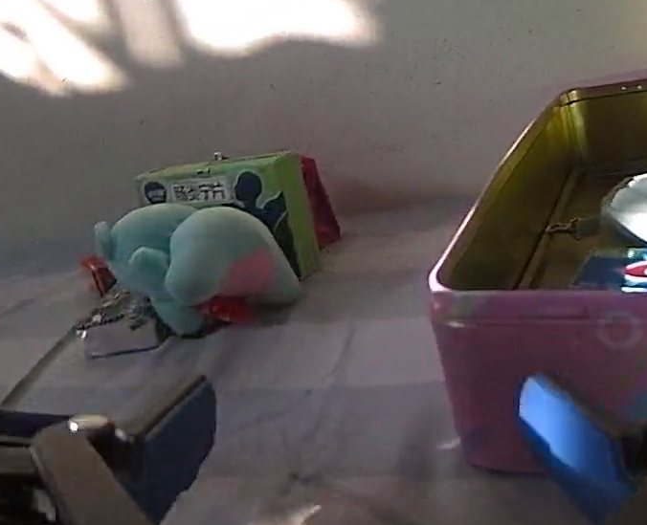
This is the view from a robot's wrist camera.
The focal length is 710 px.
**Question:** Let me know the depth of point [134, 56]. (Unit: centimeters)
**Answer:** about 56.3 cm

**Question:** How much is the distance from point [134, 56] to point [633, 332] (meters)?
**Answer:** about 0.487 m

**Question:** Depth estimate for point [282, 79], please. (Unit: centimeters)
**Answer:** about 53.3 cm

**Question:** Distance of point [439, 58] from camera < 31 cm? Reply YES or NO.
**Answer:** NO

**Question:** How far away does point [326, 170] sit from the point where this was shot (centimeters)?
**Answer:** about 55.7 cm

